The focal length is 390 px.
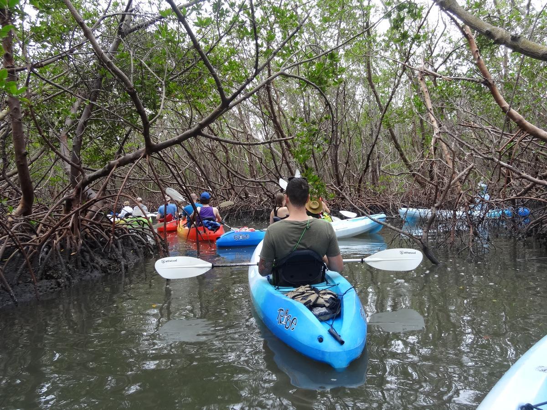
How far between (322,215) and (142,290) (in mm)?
4087

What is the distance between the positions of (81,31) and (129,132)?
1.61 m

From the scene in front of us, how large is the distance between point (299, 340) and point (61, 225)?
4.11 meters

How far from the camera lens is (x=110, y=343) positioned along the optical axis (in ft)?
11.1

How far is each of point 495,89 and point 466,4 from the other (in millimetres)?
3955

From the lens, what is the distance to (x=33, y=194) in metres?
5.34

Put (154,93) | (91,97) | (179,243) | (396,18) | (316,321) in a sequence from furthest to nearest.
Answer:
(179,243) > (91,97) > (154,93) > (396,18) > (316,321)

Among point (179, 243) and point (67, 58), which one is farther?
point (179, 243)

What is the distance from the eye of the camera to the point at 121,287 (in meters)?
5.38

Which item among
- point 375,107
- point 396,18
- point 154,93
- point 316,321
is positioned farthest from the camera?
point 375,107

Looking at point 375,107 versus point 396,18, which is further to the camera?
point 375,107

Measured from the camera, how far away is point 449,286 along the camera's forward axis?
15.4ft

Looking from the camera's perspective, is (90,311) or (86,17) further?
(86,17)

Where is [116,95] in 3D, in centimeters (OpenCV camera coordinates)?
(-227, -157, 562)

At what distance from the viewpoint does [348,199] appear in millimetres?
6387

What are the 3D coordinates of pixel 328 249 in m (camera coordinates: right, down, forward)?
(0.45, 0.37, 3.22)

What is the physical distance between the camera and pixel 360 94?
16.2 meters

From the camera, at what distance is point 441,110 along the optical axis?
10055 mm

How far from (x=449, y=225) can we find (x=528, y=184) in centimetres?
142

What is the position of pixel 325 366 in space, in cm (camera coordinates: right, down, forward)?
(36, 112, 269)

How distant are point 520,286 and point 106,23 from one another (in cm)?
682

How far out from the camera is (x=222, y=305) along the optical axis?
4.42 metres

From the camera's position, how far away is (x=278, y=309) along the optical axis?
3.14 metres
